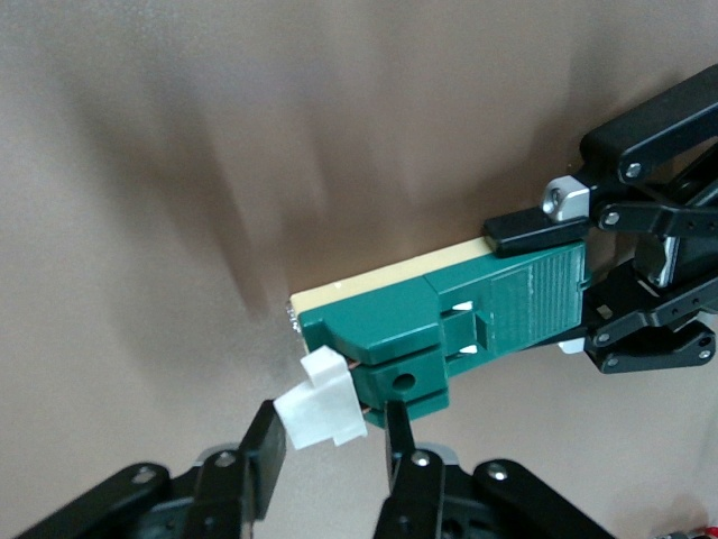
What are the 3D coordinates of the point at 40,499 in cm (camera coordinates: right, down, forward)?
(-14.2, 10.1, 19.0)

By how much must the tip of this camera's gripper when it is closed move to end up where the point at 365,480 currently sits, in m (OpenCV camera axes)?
(0.013, 0.056, 0.076)

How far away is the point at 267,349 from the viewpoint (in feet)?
0.616

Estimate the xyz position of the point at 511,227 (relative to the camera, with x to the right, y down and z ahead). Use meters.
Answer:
(0.060, -0.018, 0.174)

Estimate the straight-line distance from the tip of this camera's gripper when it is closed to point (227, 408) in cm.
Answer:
5.9

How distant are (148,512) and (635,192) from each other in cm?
20.3

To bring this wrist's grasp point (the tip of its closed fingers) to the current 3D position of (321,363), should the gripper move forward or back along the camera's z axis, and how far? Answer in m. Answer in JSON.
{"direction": "back", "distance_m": 0.019}

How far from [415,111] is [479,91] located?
27 millimetres

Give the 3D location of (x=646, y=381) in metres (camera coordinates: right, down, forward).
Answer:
(0.180, 0.069, 0.271)

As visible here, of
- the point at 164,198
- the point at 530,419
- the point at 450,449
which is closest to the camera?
the point at 164,198

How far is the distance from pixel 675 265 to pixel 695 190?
3.2cm

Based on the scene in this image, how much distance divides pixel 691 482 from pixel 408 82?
0.392 m

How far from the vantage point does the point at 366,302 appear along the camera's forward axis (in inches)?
6.49

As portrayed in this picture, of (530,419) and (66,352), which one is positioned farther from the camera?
(530,419)

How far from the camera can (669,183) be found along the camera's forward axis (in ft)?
0.598

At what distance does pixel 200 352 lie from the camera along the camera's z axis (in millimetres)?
180

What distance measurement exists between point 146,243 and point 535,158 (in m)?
0.159

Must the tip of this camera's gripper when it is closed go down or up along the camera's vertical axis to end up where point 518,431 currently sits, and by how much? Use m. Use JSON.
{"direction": "down", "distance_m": 0.036}

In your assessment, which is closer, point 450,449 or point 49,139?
point 49,139

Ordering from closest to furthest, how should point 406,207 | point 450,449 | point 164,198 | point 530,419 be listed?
point 164,198 → point 406,207 → point 450,449 → point 530,419

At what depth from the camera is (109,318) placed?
0.538ft

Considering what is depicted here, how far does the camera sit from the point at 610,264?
0.222 meters

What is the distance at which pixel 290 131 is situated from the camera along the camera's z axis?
0.153 meters

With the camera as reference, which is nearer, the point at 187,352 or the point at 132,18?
the point at 132,18

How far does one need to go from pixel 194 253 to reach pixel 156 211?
0.78 inches

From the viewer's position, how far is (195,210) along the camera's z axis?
6.13 inches

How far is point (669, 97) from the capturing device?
163mm
